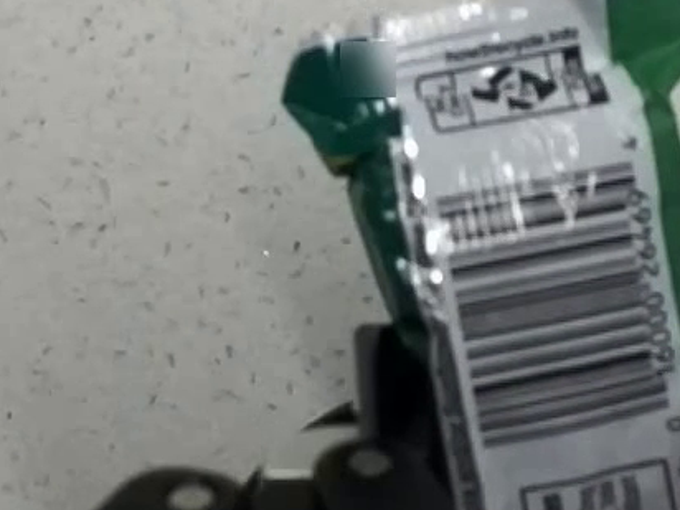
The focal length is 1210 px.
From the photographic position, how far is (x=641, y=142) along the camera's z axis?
0.148 meters

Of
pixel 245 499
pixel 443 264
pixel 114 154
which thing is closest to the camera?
pixel 245 499

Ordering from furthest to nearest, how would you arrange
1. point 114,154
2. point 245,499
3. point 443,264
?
point 114,154 > point 443,264 > point 245,499

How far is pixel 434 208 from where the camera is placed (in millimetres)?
147

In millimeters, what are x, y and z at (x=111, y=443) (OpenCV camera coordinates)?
(-59, 48, 308)

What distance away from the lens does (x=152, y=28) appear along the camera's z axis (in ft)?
0.985

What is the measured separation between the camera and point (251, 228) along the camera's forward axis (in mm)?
299

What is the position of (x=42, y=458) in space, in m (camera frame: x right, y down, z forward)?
(-0.077, 0.053, 0.311)

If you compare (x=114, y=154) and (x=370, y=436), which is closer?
(x=370, y=436)

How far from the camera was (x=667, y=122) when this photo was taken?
150mm

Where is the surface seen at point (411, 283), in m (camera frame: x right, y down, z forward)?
(0.009, 0.003, 0.148)

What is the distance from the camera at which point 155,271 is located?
11.95 inches

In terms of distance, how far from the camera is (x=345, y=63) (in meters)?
0.149

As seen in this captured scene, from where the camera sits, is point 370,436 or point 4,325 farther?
point 4,325

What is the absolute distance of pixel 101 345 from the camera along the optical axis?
0.307 m

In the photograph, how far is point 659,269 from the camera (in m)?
0.149

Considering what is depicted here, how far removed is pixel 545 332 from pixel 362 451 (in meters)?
0.032

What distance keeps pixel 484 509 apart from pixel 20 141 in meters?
0.197

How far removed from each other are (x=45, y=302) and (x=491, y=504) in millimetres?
187

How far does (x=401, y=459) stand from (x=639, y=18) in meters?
0.064

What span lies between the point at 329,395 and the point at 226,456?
0.101ft

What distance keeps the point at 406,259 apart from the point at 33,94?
0.605ft
